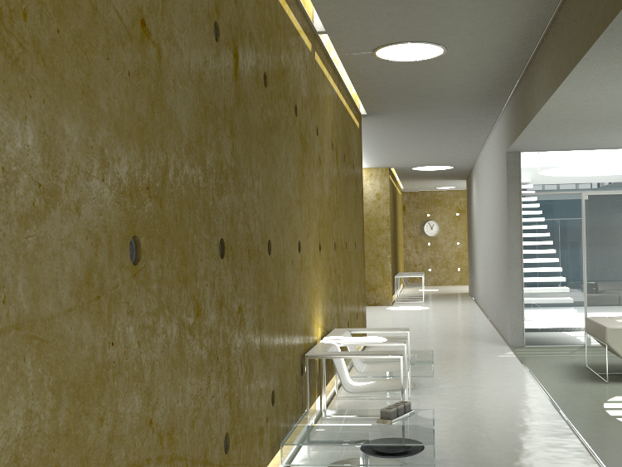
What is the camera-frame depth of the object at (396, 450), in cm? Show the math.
Opposite edges: (374, 447), (413, 446)
True size across the view ≈ 24.2 cm
Apparent size = √((413 − 374)² + (447 − 446)²) = 39 px
Focal length ≈ 740 px
Depth = focal length × true size ÷ apparent size = 740 × 24.2 ÷ 39 = 459.2 cm
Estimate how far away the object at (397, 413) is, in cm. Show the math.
Opposite edges: (376, 421), (411, 405)
True size across the view ≈ 24.8 cm
Apparent size = √((411 − 376)² + (421 − 405)²) = 38 px
Depth = focal length × true size ÷ apparent size = 740 × 24.8 ÷ 38 = 482.9 cm
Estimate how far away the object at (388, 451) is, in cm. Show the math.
Opposite edges: (361, 451), (424, 449)
True size across the view ≈ 38.5 cm
Apparent size = √((424 − 361)² + (451 − 449)²) = 63 px
Depth = focal length × true size ÷ apparent size = 740 × 38.5 ÷ 63 = 452.2 cm
